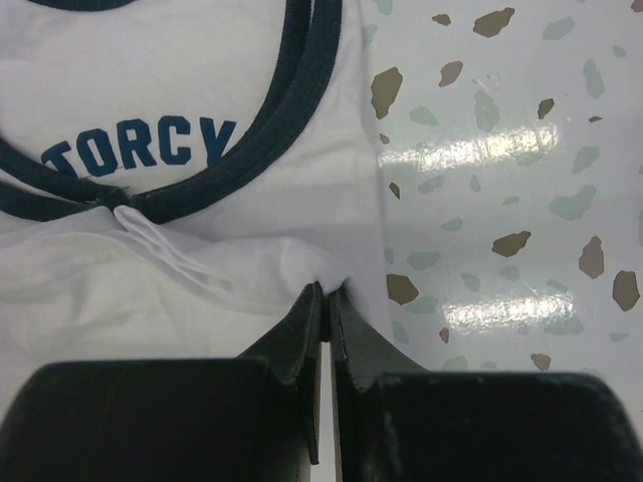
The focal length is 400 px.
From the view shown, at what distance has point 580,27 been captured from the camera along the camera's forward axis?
0.181 meters

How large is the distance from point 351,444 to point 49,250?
188mm

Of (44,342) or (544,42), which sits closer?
(544,42)

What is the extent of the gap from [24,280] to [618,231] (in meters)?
0.296

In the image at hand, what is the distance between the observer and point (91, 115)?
0.220 m

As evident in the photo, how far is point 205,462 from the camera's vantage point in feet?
0.094

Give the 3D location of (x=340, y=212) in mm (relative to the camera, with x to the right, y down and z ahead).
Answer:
(5, -18, 206)

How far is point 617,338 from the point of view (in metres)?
0.199

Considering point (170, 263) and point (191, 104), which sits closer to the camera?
point (170, 263)

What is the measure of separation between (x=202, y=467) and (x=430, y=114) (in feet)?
0.643

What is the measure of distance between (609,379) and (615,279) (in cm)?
5.3

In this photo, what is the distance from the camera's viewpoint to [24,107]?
0.743 feet

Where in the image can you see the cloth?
(131, 90)

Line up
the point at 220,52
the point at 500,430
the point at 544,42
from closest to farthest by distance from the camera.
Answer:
the point at 500,430 → the point at 544,42 → the point at 220,52

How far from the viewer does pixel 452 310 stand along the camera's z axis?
0.687 ft

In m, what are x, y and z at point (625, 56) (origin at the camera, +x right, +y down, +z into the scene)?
(0.136, -0.088, 0.180)

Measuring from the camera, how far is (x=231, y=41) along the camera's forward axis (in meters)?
0.203

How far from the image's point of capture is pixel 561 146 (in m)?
0.190
